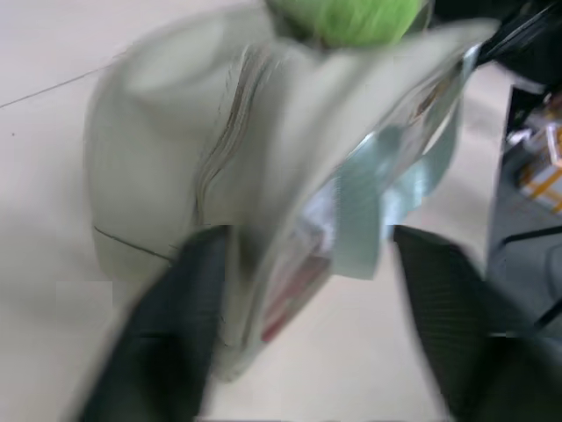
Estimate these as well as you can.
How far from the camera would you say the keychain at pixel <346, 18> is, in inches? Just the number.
4.3
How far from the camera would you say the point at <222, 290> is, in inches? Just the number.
3.3
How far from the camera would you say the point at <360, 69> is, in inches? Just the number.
3.9
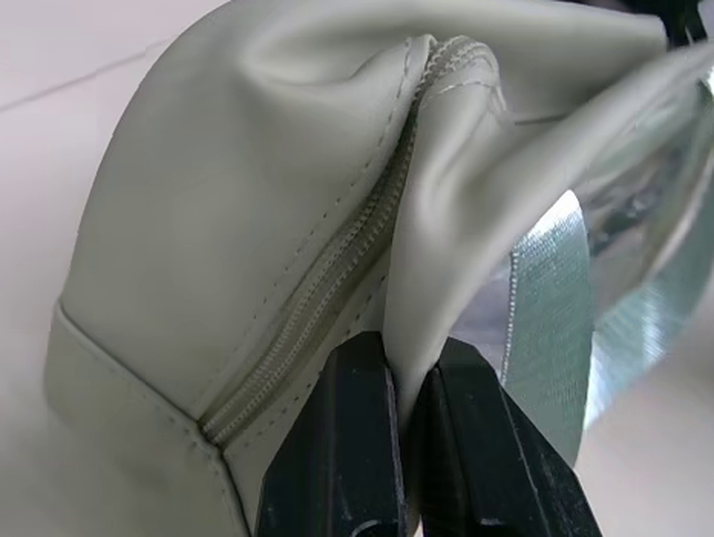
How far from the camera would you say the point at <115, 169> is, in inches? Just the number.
4.3
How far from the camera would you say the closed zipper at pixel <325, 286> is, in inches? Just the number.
3.9
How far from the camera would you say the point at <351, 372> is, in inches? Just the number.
3.0
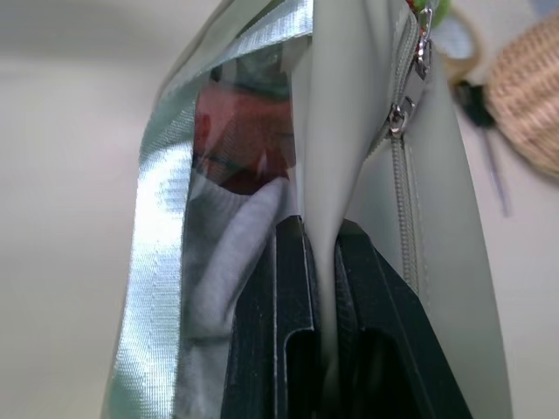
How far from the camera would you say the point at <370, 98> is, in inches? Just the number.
3.5
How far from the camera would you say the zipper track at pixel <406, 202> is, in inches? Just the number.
3.9
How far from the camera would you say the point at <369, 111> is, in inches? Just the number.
3.4
